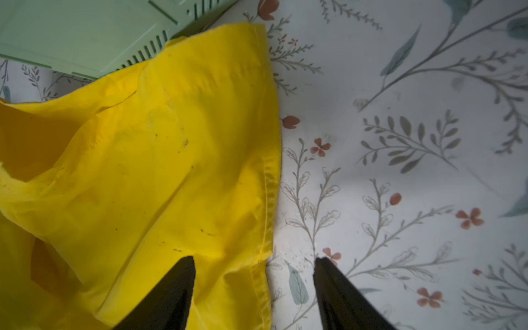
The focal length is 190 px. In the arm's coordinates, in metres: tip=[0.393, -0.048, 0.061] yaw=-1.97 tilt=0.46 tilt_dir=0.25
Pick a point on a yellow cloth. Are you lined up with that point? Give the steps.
Yellow cloth: pixel (140, 168)
Going straight down, the gripper lands at: (273, 232)
Error right in the picture ≈ -0.132 m
Error up in the picture ≈ 0.035 m
Picture right, in the arm's axes = (cos(yaw), sin(yaw)) = (cos(-1.97), sin(-1.97)) = (-0.389, -0.921)
Picture up, in the arm's axes = (-sin(yaw), cos(yaw)) = (0.921, -0.389)
Move = error right × picture right + error up × picture up = -0.132 × (-0.389, -0.921) + 0.035 × (0.921, -0.389) = (0.084, 0.108) m
Goal = tip + move = (0.393, -0.048) + (0.084, 0.108) = (0.477, 0.060) m
Length of the move = √(0.084² + 0.108²) = 0.137 m
Lined up (within 0.02 m)? 0.137 ≥ 0.02, so no
